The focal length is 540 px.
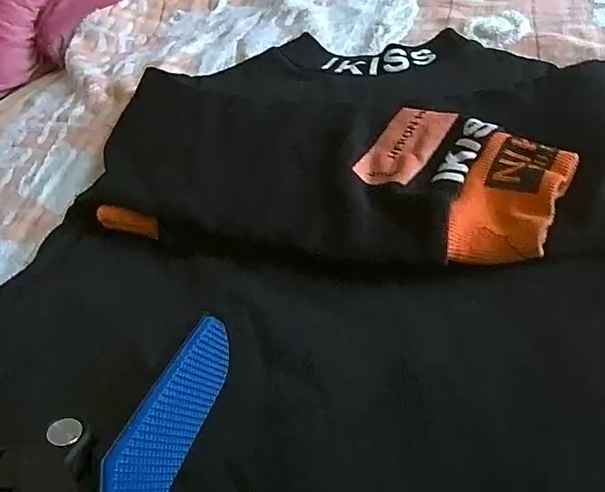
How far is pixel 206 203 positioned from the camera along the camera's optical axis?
318 mm

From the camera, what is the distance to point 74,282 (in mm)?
319

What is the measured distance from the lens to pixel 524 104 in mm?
312

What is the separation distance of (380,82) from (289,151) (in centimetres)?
9.8

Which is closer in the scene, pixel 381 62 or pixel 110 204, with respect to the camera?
pixel 110 204

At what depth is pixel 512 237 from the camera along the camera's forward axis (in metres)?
0.240

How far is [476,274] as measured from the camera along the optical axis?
0.246 m

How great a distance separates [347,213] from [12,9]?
66.4 cm

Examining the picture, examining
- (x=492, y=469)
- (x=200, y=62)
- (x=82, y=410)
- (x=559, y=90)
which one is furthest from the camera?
(x=200, y=62)

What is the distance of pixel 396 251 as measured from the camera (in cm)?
25.6

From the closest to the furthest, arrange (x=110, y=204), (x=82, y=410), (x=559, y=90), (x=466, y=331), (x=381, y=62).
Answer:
(x=466, y=331), (x=82, y=410), (x=559, y=90), (x=110, y=204), (x=381, y=62)

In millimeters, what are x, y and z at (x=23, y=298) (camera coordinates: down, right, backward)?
(39, -187, -320)

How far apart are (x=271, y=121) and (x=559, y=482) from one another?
0.294 m

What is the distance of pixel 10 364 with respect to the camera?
0.941 feet

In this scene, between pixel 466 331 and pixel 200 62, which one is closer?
pixel 466 331

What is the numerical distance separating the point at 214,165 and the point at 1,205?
10.14 inches

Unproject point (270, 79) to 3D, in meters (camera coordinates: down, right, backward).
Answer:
(-0.135, -0.030, -0.424)

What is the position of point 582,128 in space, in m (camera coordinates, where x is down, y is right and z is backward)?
(-0.067, 0.162, -0.274)

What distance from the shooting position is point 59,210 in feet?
1.339

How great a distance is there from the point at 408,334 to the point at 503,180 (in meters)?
0.098

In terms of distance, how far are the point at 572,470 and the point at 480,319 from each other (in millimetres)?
82

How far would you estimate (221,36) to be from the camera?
551mm

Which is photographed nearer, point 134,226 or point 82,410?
point 82,410
